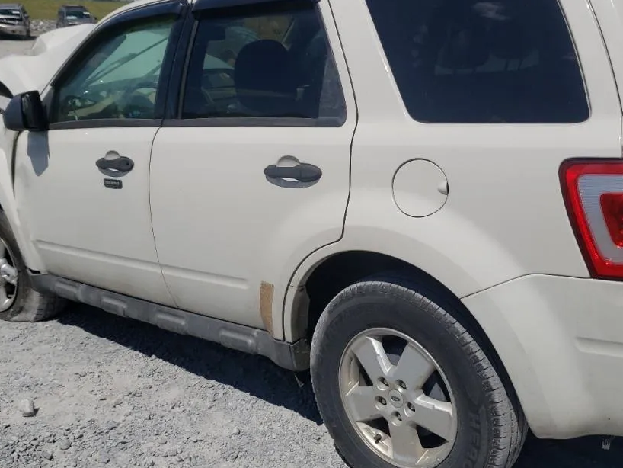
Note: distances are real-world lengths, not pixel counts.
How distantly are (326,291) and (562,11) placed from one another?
150 cm

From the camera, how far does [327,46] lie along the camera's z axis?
10.0ft

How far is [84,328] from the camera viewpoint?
4971 mm

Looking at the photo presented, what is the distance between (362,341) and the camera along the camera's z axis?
3011 millimetres

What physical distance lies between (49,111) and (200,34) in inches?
45.3

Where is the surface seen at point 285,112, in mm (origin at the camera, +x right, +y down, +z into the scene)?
(-101, -485, 3208)

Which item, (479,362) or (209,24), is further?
(209,24)

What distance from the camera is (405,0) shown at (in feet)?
9.32

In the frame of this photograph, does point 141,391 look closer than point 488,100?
No

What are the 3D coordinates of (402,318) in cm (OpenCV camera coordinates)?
(32, 30, 281)

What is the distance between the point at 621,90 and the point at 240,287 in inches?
69.4

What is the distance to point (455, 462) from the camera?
2.83m

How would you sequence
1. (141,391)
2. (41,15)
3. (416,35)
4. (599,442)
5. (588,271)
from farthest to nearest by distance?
(41,15) > (141,391) > (599,442) > (416,35) > (588,271)

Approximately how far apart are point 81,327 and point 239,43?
2301mm

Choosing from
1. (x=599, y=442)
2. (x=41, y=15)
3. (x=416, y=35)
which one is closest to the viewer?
(x=416, y=35)

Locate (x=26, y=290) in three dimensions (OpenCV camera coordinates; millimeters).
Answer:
(-1667, 328, 4885)

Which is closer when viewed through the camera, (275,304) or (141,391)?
(275,304)

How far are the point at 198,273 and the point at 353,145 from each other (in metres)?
1.06

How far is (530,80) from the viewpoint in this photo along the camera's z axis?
250 cm

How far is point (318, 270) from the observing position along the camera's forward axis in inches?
127

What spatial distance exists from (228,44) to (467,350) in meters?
1.73

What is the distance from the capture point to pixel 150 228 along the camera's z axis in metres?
3.71

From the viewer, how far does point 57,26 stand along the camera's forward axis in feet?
133
